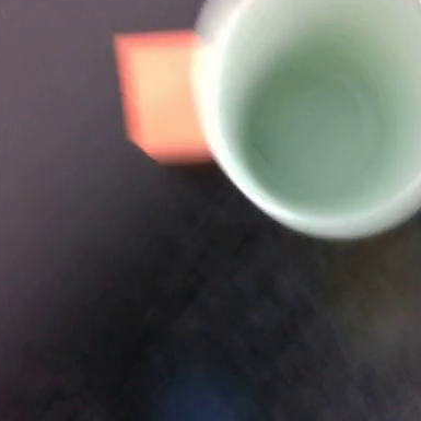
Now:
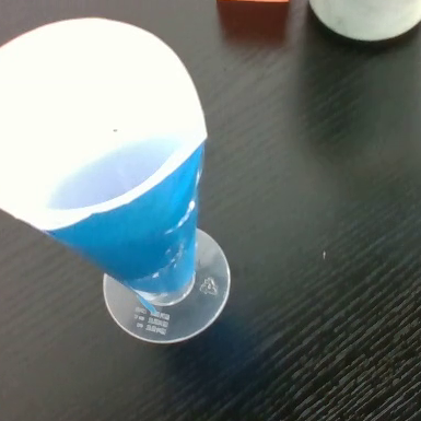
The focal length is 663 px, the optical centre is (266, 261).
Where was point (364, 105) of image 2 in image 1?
[335, 274]
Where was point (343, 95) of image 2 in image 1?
[313, 264]
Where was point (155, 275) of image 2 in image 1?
out of view
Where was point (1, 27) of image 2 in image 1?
out of view
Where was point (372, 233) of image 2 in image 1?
[351, 420]
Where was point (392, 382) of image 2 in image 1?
out of view
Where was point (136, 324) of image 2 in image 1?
out of view
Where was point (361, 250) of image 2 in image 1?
out of view
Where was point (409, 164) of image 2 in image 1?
[383, 341]
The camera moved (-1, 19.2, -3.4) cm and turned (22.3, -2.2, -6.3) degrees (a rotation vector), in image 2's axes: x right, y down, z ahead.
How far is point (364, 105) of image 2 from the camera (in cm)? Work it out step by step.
In image 1: (335, 274)
Lens distortion: small
With the camera's turn undone = (335, 274) rotated by (-22.3, 2.2, 6.3) degrees = (351, 559)
Parallax in y = 559 - 105 = 454 px
Pixels from centre = 559 - 261 = 298 px
Depth = (focal length * move down - pixels from centre * move ahead) / parallax = (663 * 19.2 - 298 * (-3.4)) / 454 = (12729.6 - (-1013.2)) / 454 = 13742.8 / 454 = 30.3 cm
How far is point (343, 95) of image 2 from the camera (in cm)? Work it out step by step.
In image 1: (313, 264)
Lens distortion: small
With the camera's turn undone = (313, 264) rotated by (-22.3, 2.2, 6.3) degrees = (328, 544)
Parallax in y = 544 - 95 = 449 px
Pixels from centre = 544 - 261 = 283 px
Depth = (focal length * move down - pixels from centre * move ahead) / parallax = (663 * 19.2 - 283 * (-3.4)) / 449 = (12729.6 - (-962.2)) / 449 = 13691.8 / 449 = 30.5 cm
